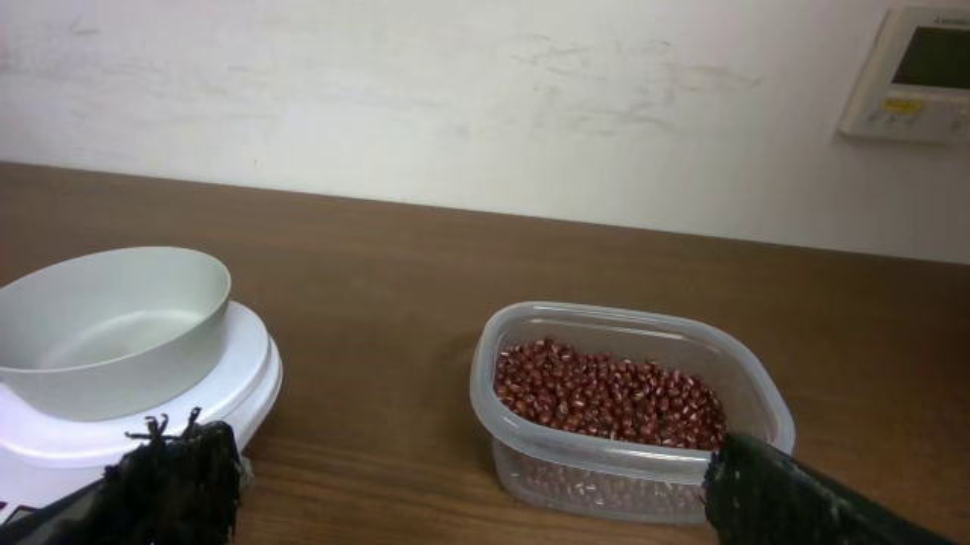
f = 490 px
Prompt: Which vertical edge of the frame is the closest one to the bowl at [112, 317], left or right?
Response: left

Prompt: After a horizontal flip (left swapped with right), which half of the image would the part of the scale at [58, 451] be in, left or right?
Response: right

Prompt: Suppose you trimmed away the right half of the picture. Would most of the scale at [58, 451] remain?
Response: yes

